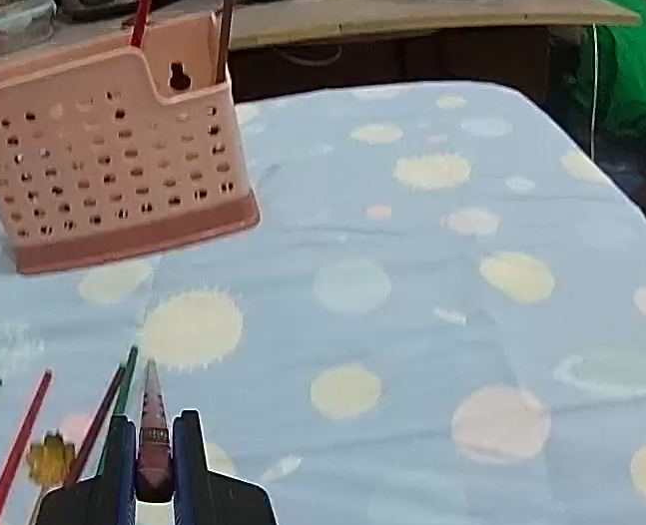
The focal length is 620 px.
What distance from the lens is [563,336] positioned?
1.062ft

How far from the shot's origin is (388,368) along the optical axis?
315mm

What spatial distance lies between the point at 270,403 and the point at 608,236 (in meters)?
0.261

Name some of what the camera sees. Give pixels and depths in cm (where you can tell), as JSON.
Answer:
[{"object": "holder", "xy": [103, 153], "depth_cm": 38.5}, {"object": "dark maroon chopstick", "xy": [153, 432]}]

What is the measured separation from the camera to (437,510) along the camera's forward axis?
24.6 centimetres

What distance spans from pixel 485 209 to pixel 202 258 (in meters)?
0.203

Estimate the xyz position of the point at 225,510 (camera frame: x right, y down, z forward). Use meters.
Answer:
(-0.013, 0.036, 0.084)

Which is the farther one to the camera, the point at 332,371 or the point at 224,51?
the point at 224,51

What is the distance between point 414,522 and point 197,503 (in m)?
0.183

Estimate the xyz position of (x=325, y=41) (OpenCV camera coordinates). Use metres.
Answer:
(0.017, -0.330, 0.896)

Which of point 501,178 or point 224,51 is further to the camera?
point 501,178

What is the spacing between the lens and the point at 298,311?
36.0 centimetres

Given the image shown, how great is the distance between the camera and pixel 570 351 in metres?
0.314

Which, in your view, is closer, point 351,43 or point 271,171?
point 271,171

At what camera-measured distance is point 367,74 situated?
96.7 centimetres

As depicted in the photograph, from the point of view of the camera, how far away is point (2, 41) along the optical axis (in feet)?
3.053

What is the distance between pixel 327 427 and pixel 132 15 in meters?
0.968

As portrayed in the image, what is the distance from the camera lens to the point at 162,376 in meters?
0.324
